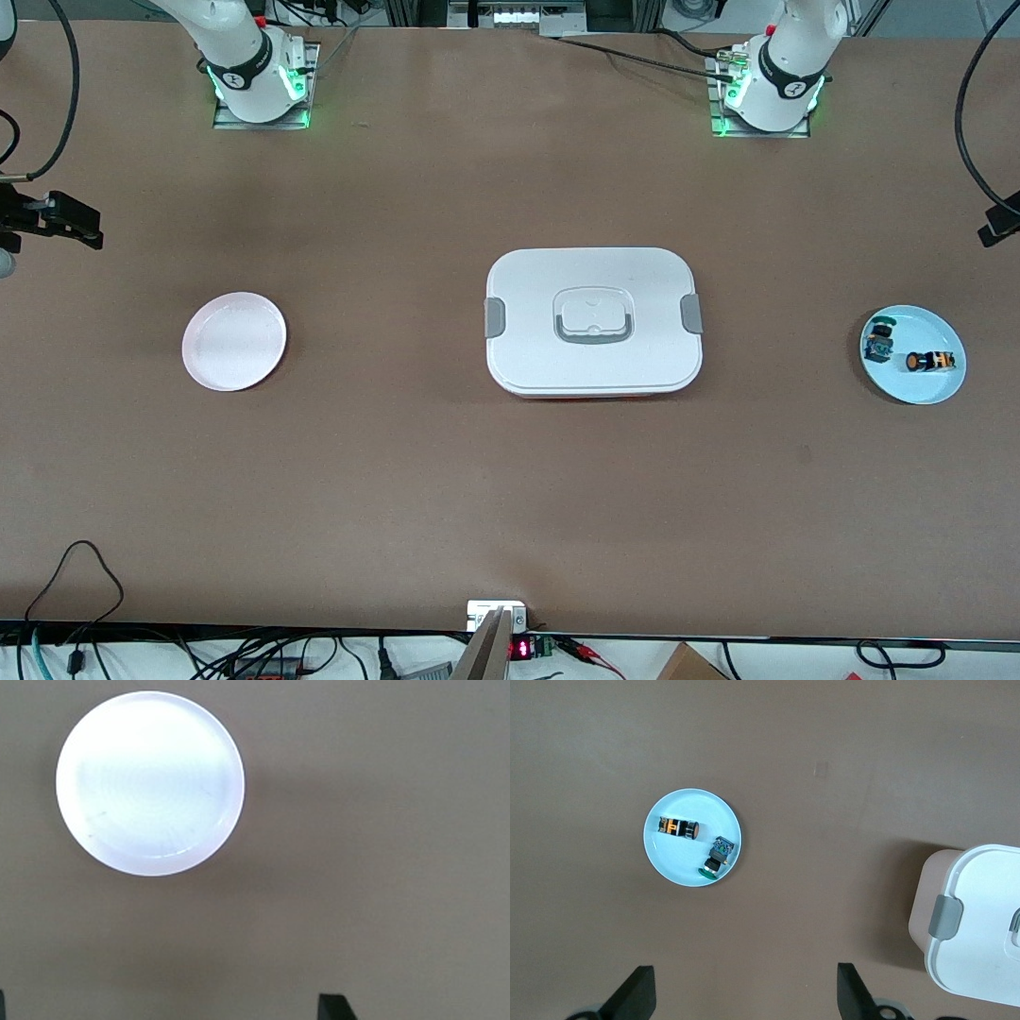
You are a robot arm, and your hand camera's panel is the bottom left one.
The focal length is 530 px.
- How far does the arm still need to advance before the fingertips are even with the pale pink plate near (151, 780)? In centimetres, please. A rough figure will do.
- Approximately 38 centimetres.
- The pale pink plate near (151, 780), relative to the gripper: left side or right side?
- Hmm, left.
